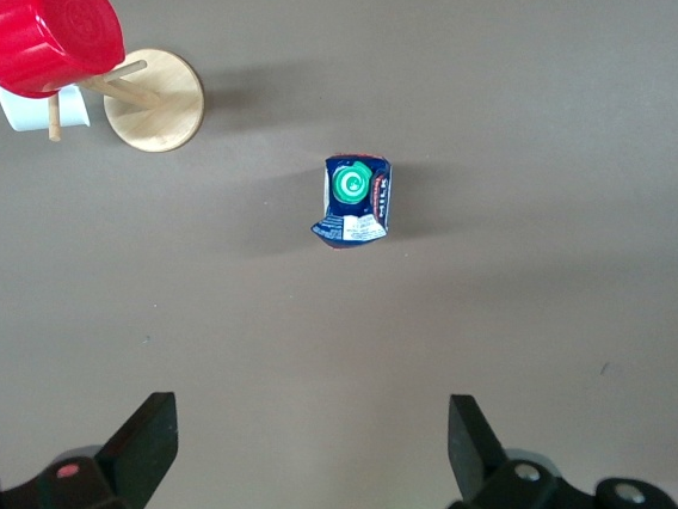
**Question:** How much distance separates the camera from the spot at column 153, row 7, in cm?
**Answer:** Roughly 56.1cm from the viewpoint.

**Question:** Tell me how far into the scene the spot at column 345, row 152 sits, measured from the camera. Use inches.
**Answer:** Approximately 22.9in.

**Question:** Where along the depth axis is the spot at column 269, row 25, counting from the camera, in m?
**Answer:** Estimated at 0.559m.

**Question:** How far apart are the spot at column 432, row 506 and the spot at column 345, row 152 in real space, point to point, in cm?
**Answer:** I get 51.3cm.

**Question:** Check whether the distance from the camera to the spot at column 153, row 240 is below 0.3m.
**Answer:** Nope.

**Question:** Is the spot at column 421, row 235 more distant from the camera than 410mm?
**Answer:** Yep.

